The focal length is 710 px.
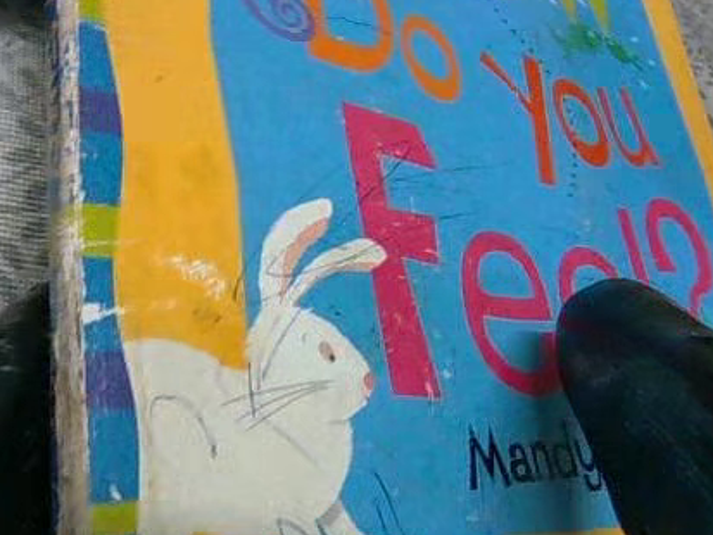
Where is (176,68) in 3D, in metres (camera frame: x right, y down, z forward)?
(-0.023, -0.026, 0.089)

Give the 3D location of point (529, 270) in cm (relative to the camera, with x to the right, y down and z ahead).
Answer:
(2.8, 0.0, 11.8)

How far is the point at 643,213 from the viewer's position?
0.475 ft

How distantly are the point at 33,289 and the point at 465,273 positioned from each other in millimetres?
65

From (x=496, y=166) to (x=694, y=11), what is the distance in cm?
15.5

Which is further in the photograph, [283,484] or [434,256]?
[434,256]

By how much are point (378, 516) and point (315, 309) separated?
2.6 cm

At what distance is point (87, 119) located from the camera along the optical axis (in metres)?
0.078

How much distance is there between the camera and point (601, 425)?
3.67 inches

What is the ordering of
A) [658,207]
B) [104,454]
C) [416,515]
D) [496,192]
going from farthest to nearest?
[658,207] → [496,192] → [416,515] → [104,454]

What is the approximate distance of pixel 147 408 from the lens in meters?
0.069

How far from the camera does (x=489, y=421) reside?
103 mm

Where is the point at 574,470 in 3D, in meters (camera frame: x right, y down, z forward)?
(0.033, 0.031, 0.109)

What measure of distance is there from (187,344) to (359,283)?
0.093 feet

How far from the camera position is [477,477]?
97 millimetres

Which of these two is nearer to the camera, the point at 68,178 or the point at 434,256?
the point at 68,178

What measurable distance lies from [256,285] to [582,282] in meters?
0.064

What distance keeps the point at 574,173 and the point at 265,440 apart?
87 mm

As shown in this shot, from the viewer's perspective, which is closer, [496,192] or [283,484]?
[283,484]

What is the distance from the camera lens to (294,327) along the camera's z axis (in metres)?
0.086

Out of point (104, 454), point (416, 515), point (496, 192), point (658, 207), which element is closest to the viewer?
point (104, 454)

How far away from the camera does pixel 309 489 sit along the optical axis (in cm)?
7.9

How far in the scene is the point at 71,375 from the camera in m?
0.066
